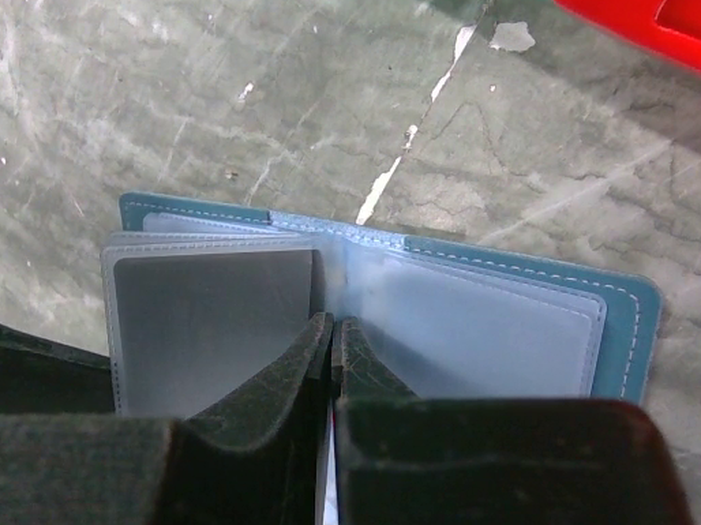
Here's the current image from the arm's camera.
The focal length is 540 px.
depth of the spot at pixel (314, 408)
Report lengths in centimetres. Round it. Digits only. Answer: 8
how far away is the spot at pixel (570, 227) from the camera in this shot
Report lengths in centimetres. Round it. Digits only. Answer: 12
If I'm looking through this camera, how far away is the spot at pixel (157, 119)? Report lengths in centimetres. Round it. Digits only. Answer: 17
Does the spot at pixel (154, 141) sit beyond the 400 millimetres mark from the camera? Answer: Nope.
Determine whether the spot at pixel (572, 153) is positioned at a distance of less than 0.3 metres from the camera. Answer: Yep.
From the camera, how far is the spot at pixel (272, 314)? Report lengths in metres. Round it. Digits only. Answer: 0.16
